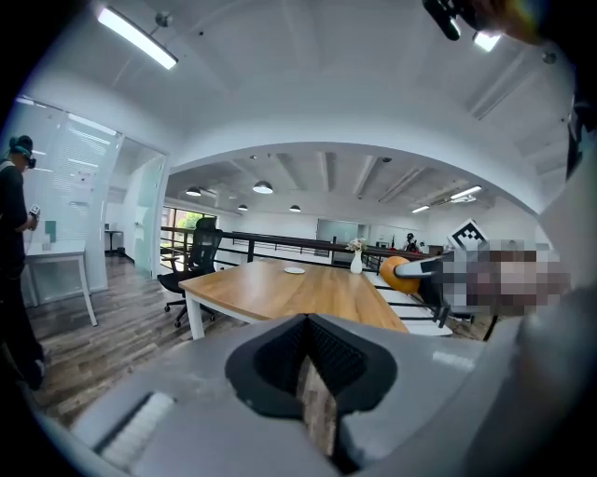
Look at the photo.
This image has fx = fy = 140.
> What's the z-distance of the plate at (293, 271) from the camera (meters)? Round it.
1.06 m
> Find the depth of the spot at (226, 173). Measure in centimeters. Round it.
537 cm
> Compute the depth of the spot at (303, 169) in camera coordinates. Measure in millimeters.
5051 mm
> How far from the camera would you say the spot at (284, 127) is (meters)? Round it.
1.51 m
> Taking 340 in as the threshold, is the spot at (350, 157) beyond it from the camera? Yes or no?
no
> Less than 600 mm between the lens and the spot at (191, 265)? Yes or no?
no
